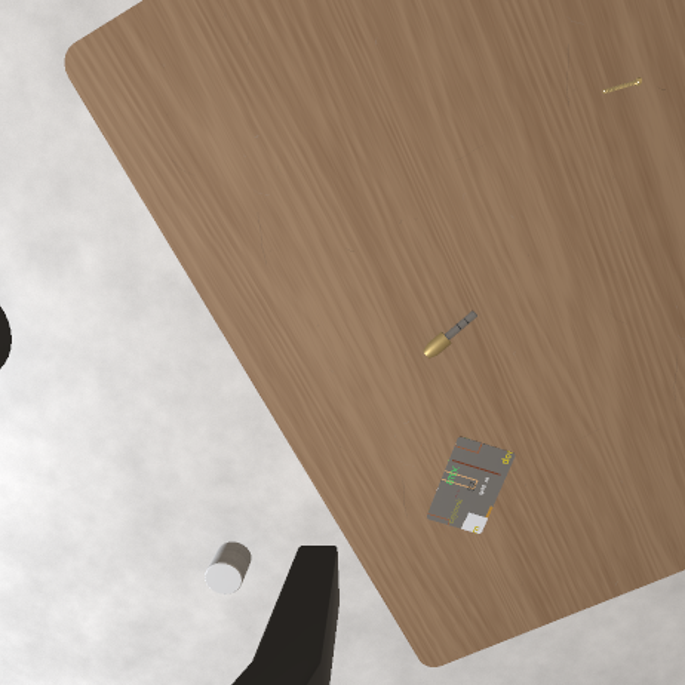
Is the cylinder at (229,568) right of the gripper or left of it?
I'd say left.

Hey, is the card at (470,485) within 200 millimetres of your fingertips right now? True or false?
False

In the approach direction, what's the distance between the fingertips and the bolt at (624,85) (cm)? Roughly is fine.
About 30 centimetres along the axis.

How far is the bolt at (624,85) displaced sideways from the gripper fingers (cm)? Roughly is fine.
14 centimetres to the right, approximately.

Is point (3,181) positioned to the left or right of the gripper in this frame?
From what I can see, left.

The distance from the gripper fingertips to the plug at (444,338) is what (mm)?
My estimate: 293 millimetres.

